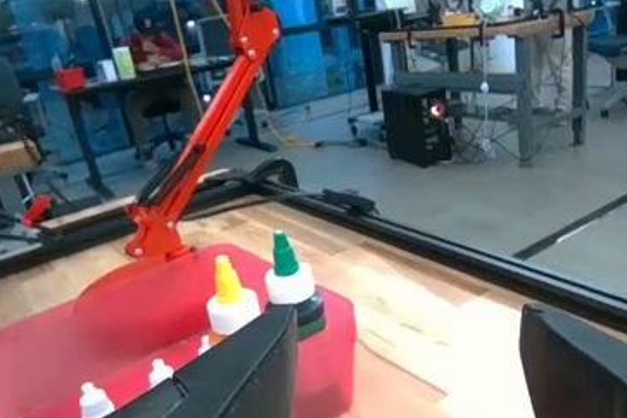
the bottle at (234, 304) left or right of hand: Left
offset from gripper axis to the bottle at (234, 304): Left by 3 in / down by 3 in
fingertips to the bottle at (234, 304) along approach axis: 7 in
